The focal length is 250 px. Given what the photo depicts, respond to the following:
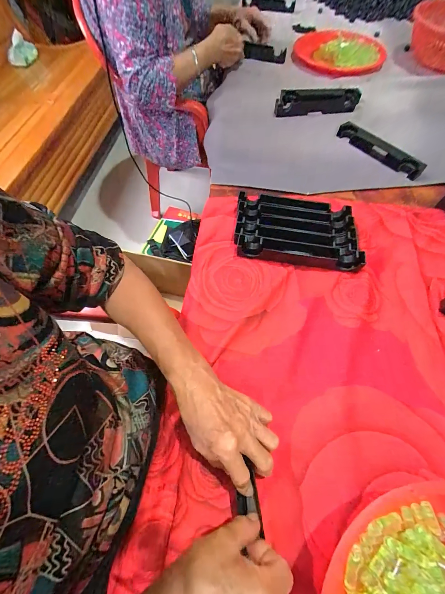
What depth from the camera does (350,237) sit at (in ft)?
1.34

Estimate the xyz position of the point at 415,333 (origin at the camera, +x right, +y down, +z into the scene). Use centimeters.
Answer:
(27.8, 5.3, 36.5)

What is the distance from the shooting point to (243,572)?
196 millimetres

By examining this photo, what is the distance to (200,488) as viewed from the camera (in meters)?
0.29

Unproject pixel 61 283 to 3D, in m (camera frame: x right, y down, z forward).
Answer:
(-0.157, -0.013, 0.247)

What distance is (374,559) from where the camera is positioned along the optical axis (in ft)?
0.79

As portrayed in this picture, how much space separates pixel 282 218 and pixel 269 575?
0.42 metres

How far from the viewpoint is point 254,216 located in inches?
17.00

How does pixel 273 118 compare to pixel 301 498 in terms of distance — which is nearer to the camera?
pixel 301 498

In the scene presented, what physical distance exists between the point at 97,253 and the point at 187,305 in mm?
145

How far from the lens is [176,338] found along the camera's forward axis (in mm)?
306

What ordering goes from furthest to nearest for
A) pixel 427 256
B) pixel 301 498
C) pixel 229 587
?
pixel 427 256 > pixel 301 498 > pixel 229 587

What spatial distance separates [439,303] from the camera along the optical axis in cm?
37.9

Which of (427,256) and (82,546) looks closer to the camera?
(82,546)

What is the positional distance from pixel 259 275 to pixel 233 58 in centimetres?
74.2

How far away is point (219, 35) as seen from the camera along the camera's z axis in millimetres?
636

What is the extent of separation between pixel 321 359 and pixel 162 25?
899mm

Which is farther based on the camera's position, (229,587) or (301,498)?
(301,498)

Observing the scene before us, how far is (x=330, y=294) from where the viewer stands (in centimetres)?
38.8

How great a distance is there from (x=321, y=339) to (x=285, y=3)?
131.4 centimetres

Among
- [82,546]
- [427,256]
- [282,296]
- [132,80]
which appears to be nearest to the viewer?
[82,546]

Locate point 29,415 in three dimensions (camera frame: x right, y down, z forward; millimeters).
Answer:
(-141, 86, 185)

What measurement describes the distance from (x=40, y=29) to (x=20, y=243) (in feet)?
8.96
